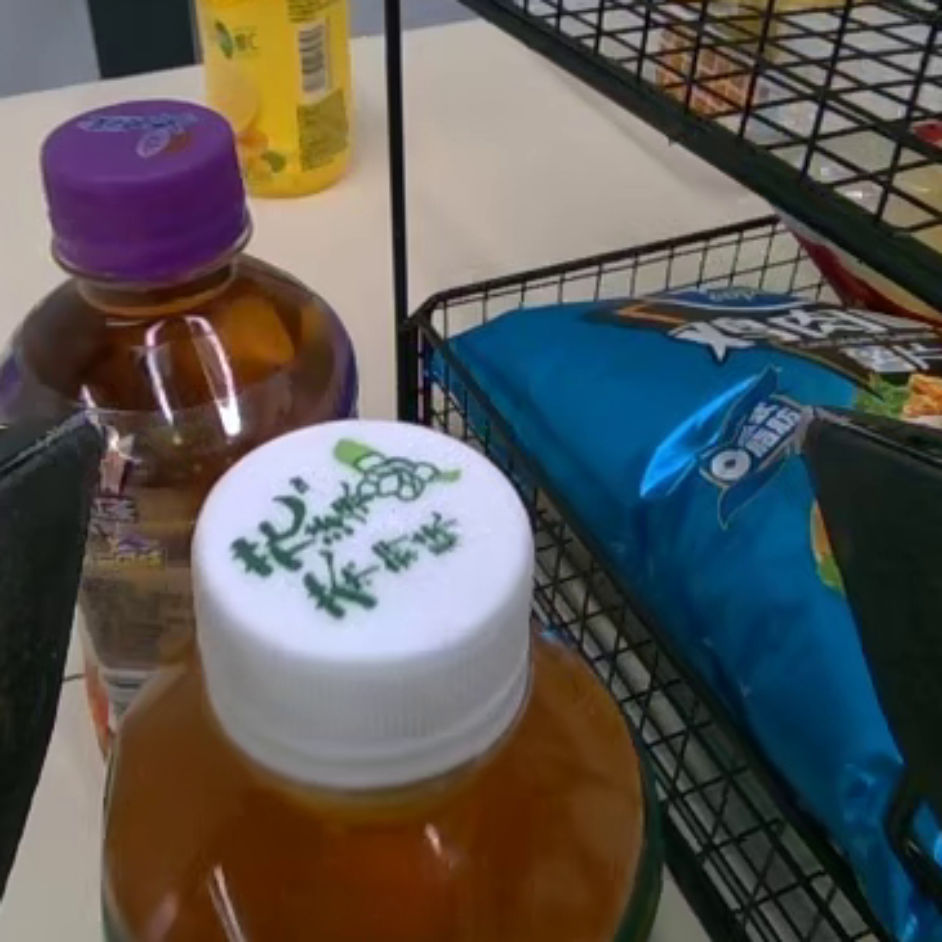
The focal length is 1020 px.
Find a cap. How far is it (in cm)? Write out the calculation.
Pixel: (362, 548)
Edges: (363, 421), (363, 788)
Span in pixels = 788 - 421 = 367 px
Real span: about 3.2 cm
Distance = focal length * real span / span in pixels = 1020 * 3.2 / 367 = 8.9 cm
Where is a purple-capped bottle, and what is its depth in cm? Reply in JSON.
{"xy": [174, 336], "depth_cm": 15.5}
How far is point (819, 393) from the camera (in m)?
0.195
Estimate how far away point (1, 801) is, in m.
0.075
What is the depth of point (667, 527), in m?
0.196
